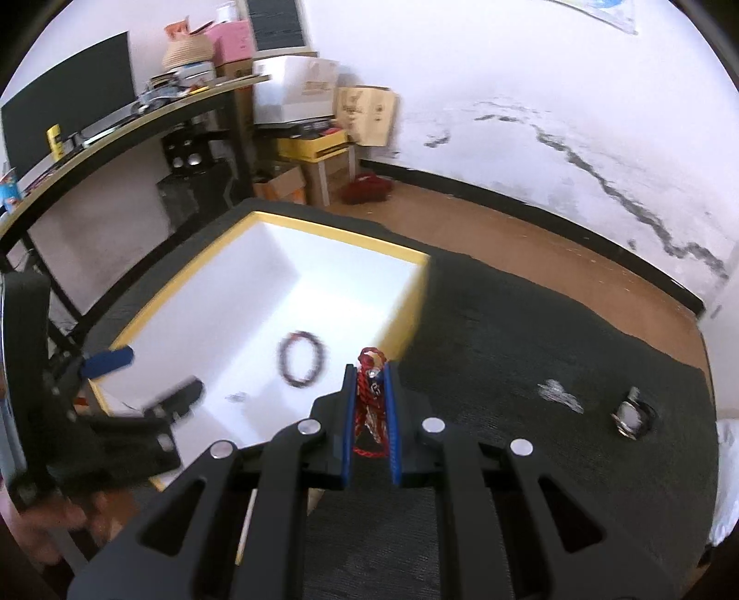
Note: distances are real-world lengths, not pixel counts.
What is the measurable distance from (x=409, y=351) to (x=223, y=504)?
294 mm

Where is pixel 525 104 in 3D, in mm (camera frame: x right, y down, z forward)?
(725, -931, 942)

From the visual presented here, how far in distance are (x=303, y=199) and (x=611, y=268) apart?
65.33 inches

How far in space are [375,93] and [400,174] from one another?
54.4 centimetres

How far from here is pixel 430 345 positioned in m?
0.335

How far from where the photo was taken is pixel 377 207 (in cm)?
142.9

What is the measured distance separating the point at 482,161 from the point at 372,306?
1310 millimetres

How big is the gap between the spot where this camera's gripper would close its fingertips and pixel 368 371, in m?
0.015

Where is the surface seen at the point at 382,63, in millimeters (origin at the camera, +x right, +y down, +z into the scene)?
(58, -1291, 1125)

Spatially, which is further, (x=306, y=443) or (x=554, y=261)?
(x=554, y=261)

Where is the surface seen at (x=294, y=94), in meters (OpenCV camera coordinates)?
(-0.351, -0.950, 1.008)

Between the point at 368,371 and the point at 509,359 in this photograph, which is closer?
the point at 368,371

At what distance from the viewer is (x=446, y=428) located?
0.254 ft

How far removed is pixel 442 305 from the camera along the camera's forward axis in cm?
37.7

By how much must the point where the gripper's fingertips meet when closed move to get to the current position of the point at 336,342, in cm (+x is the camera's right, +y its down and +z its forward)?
(-4.2, 1.1, 20.7)

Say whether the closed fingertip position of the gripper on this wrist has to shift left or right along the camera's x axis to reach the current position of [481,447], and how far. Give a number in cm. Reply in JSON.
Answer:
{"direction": "right", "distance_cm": 3.2}

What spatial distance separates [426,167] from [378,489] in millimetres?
1601

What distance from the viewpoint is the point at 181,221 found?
1.031 m

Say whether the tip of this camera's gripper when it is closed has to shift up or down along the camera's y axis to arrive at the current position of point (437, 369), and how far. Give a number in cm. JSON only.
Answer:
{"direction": "down", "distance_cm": 4.1}

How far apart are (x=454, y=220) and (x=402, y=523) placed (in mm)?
1343

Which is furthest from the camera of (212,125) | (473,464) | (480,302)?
(212,125)

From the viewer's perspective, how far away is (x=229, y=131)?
0.759 m

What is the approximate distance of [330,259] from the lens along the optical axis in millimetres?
347

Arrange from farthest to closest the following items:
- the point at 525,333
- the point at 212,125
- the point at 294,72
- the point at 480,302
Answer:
1. the point at 212,125
2. the point at 294,72
3. the point at 480,302
4. the point at 525,333

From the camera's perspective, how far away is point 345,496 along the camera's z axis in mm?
219

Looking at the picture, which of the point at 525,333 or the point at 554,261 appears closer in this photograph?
the point at 525,333

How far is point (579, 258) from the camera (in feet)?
3.761
